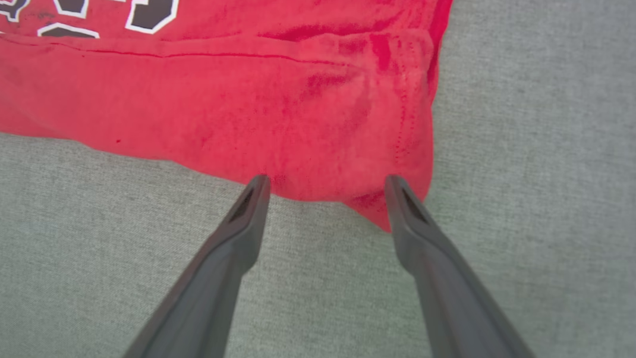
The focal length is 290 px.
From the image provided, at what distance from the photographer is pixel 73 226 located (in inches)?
6.29

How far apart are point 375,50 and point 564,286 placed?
144mm

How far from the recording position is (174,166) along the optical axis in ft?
0.496

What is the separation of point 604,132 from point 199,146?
196mm

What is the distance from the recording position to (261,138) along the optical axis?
13.8cm

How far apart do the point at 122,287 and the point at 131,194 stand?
0.168 feet

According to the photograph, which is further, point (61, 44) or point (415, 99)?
point (61, 44)

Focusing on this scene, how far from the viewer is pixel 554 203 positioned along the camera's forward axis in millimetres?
134

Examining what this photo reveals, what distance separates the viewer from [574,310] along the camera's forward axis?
0.439 ft

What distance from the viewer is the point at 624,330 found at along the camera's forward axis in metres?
0.132

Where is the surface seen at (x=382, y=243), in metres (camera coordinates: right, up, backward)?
(0.031, -0.031, -0.141)

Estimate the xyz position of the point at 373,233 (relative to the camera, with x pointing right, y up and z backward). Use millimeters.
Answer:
(27, -26, -141)

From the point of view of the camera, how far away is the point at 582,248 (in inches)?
5.24

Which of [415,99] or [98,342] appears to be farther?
[98,342]

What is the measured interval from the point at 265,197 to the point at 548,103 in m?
0.141

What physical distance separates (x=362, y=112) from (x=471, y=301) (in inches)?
3.60

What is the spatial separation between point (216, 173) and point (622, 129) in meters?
0.200

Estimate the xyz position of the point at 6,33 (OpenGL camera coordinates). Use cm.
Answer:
(-18.9, 8.8, -16.4)

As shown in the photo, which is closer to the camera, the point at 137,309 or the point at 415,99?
the point at 415,99

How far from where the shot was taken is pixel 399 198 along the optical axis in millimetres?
94

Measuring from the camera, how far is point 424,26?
5.37 inches
